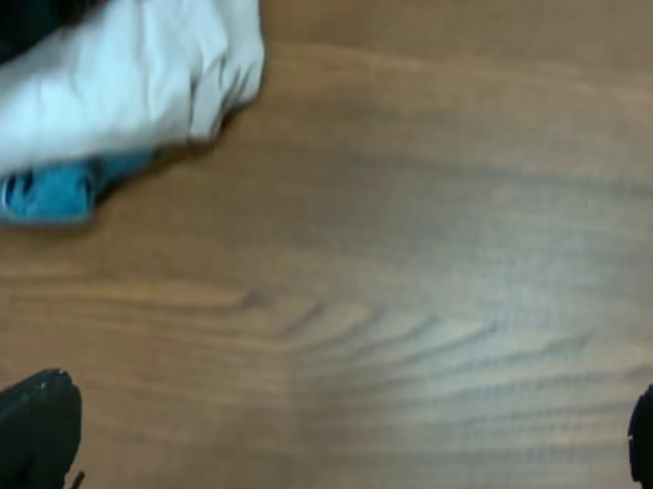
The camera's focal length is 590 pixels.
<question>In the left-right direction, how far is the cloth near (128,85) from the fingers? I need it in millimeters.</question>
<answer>117 mm to the left</answer>
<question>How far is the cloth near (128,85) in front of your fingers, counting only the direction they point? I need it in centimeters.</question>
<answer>~21.8 cm</answer>
